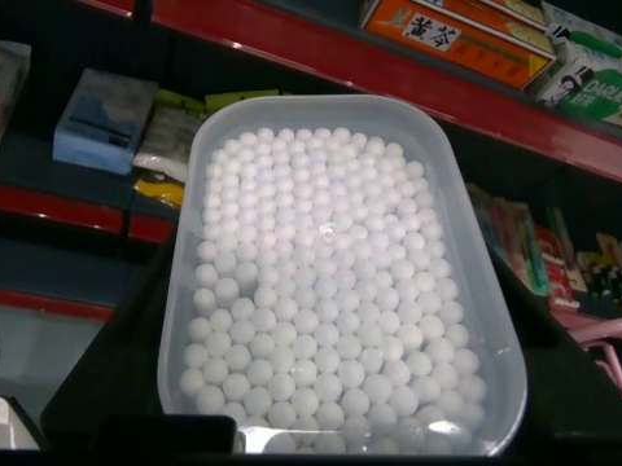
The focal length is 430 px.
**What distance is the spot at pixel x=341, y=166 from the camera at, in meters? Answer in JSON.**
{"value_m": 0.118}

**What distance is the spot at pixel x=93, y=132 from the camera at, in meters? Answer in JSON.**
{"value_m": 0.662}

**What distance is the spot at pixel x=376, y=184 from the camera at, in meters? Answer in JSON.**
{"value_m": 0.116}

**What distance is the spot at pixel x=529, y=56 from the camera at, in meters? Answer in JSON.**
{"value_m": 0.418}

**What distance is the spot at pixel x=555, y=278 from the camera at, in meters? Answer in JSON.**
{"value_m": 0.988}

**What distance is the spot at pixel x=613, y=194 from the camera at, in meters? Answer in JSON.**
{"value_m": 1.067}

